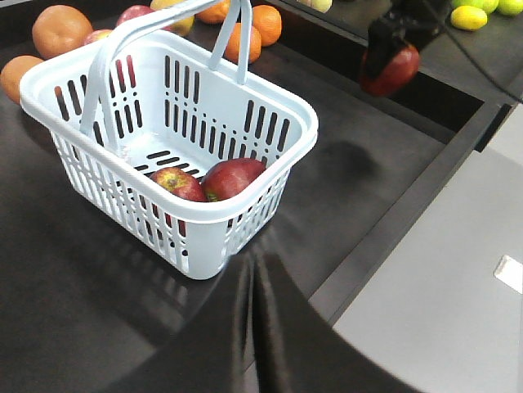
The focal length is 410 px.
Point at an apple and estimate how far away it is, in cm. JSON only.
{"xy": [230, 176], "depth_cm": 45.2}
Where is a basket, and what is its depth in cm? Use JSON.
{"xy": [139, 101], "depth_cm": 54.1}
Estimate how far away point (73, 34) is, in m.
0.635
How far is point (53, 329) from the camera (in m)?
0.386
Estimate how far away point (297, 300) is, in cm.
8.9
